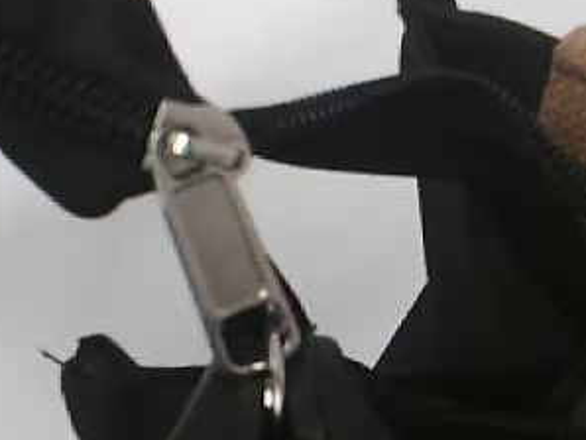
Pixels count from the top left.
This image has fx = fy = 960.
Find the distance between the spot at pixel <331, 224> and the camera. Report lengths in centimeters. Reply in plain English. The depth of the spot at pixel <331, 224> is 37.8 centimeters.
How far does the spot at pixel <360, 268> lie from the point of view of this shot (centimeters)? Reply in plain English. Along the camera's viewing axis, the spot at pixel <360, 268> is 36.7 centimeters out.
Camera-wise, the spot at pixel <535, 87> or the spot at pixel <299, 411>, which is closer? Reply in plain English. From the camera's viewpoint, the closer of the spot at pixel <535, 87> and the spot at pixel <299, 411> is the spot at pixel <299, 411>.
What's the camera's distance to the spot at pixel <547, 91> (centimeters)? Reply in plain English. The distance from the camera to the spot at pixel <547, 91> is 16.6 centimeters.
